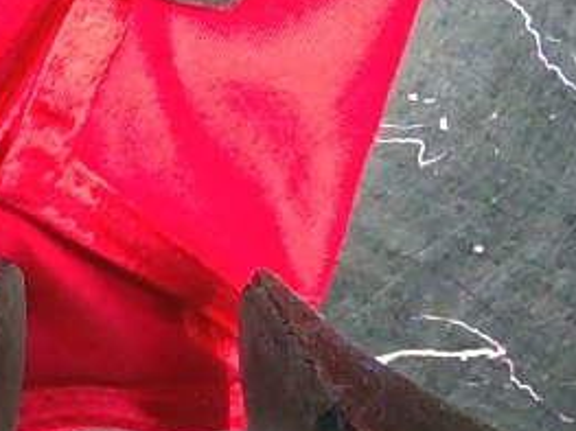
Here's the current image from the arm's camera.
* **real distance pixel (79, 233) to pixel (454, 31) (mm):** 82
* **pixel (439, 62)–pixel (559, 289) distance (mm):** 62
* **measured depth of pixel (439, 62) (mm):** 187
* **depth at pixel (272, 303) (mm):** 125
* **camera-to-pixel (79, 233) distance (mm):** 155
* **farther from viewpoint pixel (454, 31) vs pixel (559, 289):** pixel (559, 289)
